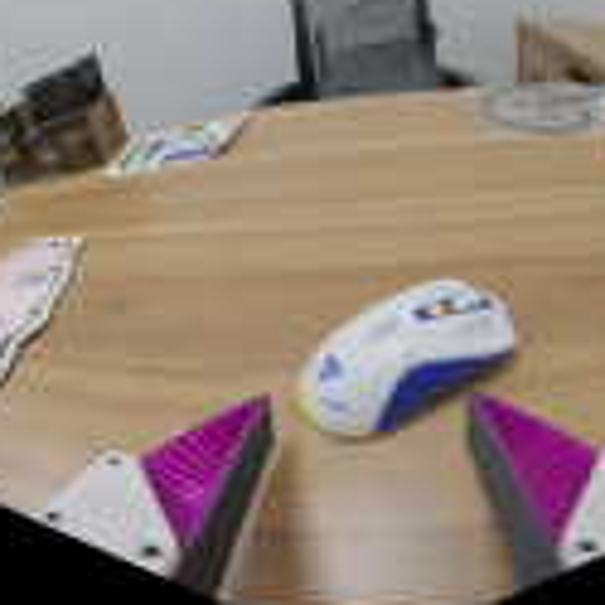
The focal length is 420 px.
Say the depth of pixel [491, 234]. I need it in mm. 295
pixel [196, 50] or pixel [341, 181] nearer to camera pixel [341, 181]
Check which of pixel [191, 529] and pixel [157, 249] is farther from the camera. pixel [157, 249]
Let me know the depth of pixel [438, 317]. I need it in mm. 211
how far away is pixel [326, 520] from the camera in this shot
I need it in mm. 181
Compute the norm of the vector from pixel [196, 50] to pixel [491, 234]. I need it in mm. 1701
